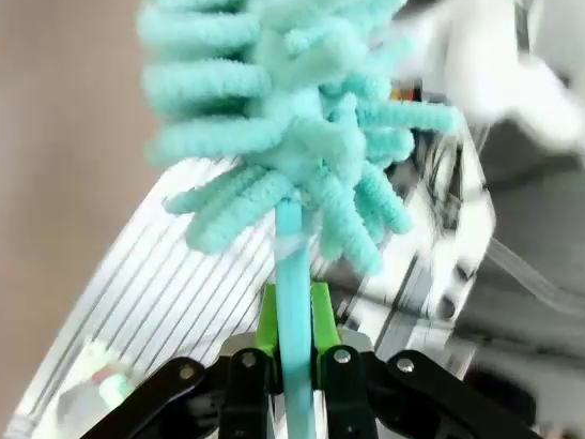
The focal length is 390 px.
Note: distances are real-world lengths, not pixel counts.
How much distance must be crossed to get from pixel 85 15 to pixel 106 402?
0.543 m

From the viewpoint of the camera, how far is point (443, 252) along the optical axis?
3.505 feet

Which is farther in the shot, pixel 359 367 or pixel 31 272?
pixel 31 272

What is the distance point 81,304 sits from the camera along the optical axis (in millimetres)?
540

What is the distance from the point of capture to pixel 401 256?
0.904m

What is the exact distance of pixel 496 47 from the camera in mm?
495

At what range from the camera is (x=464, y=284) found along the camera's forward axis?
121.0cm

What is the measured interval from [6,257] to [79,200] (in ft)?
0.347

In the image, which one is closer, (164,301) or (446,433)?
(446,433)

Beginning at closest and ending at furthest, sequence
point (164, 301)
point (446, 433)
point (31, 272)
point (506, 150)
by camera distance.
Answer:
point (446, 433) < point (31, 272) < point (164, 301) < point (506, 150)

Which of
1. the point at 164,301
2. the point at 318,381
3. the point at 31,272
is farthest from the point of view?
the point at 164,301

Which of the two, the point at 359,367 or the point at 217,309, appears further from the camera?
the point at 217,309

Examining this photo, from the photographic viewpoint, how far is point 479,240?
1.257 meters

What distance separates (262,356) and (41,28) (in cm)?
41.1

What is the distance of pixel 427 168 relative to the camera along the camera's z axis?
3.065 ft

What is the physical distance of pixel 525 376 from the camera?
6.419ft

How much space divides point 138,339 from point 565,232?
2.802 meters

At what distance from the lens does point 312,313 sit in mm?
124

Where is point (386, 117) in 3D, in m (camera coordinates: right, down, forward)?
(0.028, -0.031, 0.111)

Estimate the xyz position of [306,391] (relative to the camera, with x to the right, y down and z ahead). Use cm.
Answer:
(0.4, 5.4, 11.3)

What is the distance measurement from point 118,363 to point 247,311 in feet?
0.906

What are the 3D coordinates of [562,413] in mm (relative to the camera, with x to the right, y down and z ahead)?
(1585, 1156, 1692)

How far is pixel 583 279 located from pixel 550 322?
379 mm
